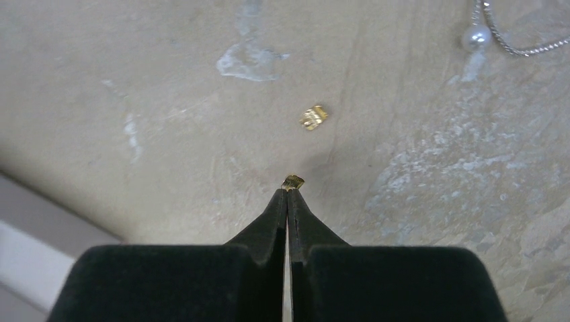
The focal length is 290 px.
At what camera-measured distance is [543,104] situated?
0.15 metres

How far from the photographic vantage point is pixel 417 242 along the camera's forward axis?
0.587ft

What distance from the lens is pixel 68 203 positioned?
0.19 metres

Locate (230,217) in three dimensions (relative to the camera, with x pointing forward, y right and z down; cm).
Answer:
(18.3, -3.7, 3.2)

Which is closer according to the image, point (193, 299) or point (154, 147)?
point (193, 299)

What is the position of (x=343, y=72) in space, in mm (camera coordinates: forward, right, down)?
(149, 27, -48)

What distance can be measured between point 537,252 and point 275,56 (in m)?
0.19

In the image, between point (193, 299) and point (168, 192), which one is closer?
point (193, 299)

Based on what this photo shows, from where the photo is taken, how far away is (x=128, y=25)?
14.9 centimetres

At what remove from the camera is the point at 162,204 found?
0.604 feet

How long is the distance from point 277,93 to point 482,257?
160mm

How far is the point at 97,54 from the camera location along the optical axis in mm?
155

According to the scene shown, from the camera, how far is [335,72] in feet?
0.49

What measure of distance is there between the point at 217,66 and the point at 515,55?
0.15 m

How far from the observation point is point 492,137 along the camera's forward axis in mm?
154

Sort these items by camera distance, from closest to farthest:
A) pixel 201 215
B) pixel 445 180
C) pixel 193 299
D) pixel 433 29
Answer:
pixel 193 299
pixel 433 29
pixel 445 180
pixel 201 215

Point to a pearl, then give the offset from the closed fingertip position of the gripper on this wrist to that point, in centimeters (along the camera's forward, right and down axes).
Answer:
(476,38), offset (-2.1, 8.5, -7.2)

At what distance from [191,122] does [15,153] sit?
118mm
